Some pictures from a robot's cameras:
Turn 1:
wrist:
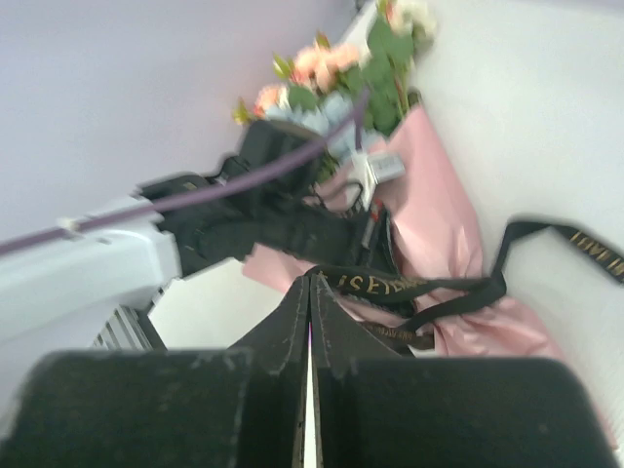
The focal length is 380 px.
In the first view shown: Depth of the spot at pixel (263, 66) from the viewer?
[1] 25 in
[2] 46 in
[1] 25 in
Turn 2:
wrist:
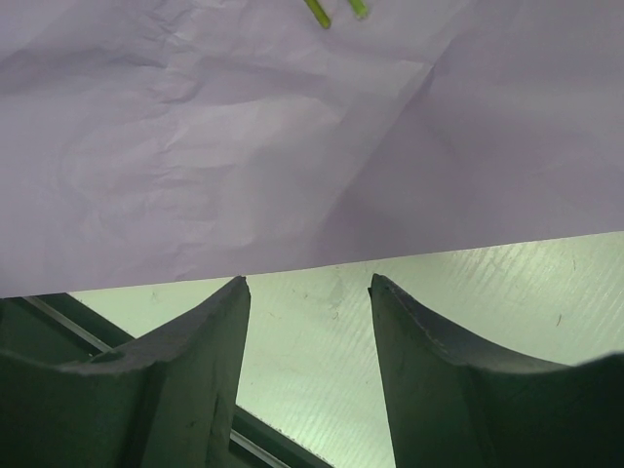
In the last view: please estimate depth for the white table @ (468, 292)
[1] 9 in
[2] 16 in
[1] 9 in
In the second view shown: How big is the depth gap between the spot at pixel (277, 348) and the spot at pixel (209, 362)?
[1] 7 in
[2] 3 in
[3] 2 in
[1] 7 in
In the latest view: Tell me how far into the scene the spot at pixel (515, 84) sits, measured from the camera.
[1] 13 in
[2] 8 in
[2] 8 in
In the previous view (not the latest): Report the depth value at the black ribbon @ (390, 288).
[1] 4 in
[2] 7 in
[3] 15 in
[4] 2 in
[3] 15 in
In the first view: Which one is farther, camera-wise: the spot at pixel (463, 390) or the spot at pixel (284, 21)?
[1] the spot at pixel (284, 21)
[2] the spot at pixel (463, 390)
[1] the spot at pixel (284, 21)
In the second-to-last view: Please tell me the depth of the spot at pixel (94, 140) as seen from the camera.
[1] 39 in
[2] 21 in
[2] 21 in
